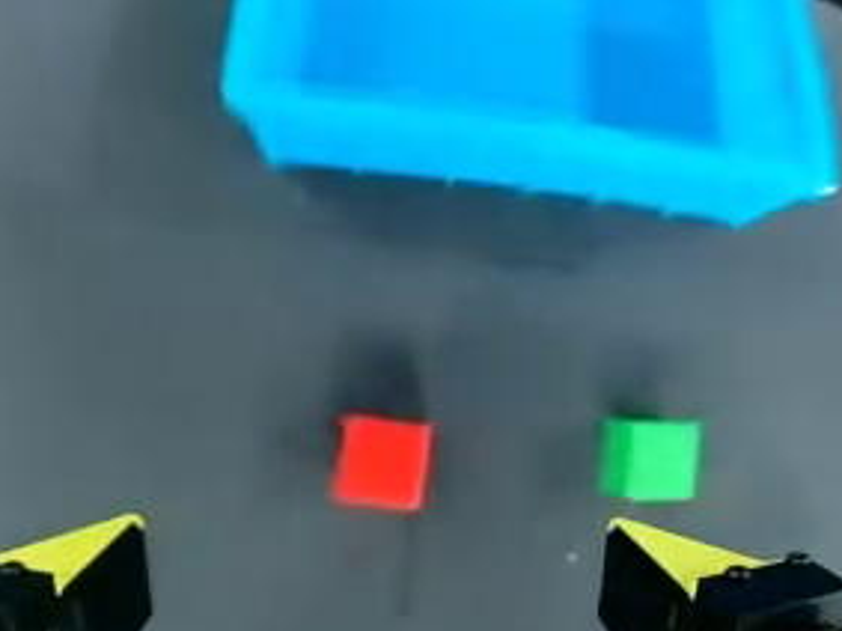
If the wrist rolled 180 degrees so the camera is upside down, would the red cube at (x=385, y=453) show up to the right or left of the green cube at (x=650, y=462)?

right

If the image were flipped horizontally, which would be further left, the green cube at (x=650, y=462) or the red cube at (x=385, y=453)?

the green cube

